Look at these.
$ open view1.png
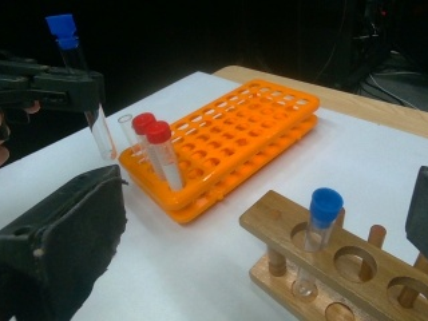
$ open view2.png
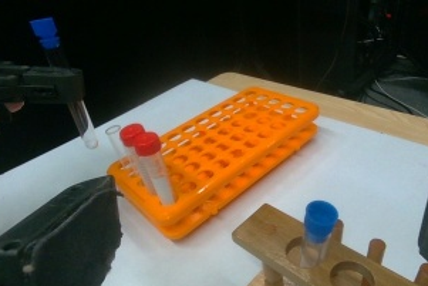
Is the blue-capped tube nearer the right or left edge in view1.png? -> left
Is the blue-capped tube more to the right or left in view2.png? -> left
